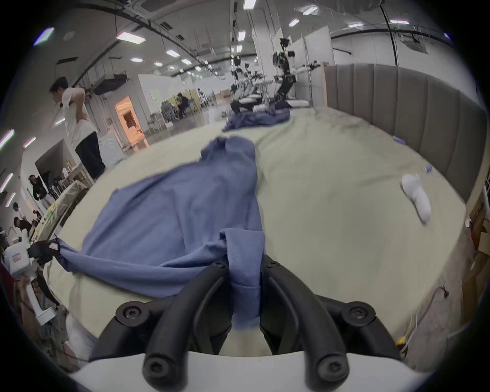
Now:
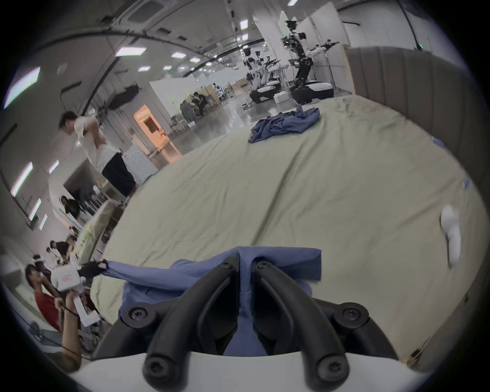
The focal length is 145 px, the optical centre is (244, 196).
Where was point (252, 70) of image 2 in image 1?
[237, 80]
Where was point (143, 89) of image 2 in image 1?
[131, 81]
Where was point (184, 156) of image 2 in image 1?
[157, 144]
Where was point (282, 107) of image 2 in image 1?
hidden
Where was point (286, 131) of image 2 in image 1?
[257, 123]
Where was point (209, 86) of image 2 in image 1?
[193, 90]
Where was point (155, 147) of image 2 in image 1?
[129, 142]
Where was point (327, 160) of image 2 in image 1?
[290, 141]
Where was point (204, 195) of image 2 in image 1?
[172, 166]
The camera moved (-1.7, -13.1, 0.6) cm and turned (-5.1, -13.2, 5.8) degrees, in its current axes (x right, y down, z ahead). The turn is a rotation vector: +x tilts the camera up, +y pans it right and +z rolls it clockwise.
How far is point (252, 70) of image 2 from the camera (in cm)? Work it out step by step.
In image 1: (237, 80)
Lens distortion: too large to triangulate
Estimated depth ≈ 269.8 cm
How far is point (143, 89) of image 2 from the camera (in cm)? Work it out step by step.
In image 1: (131, 81)
Lens distortion: too large to triangulate
Estimated depth ≈ 444.4 cm
